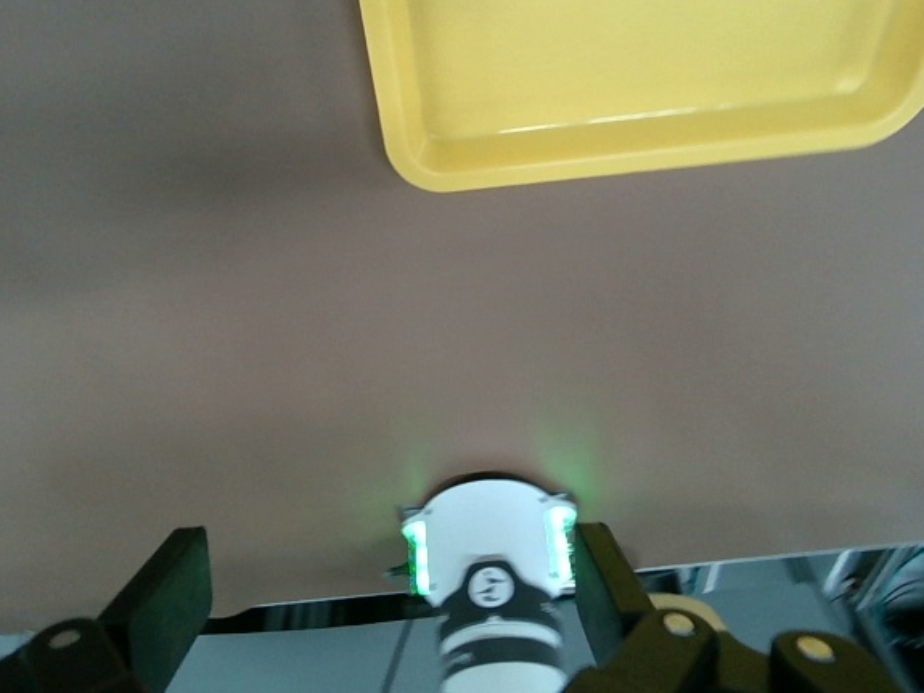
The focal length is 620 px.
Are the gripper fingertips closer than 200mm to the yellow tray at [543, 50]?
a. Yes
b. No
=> b.
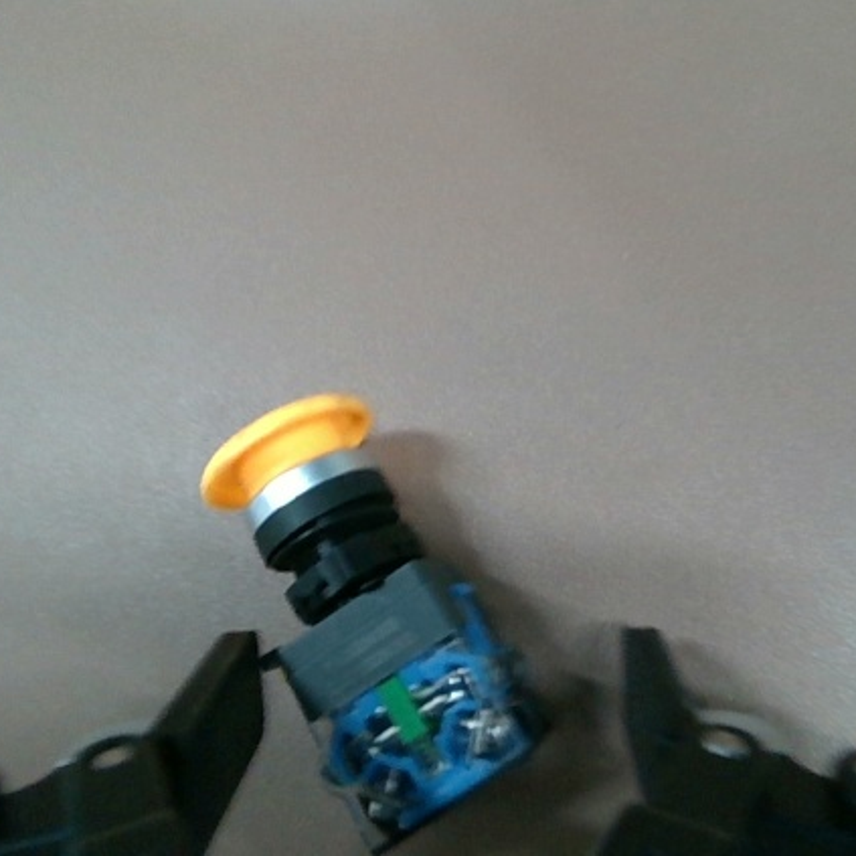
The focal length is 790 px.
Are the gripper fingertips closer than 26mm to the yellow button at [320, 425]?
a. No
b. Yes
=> a.
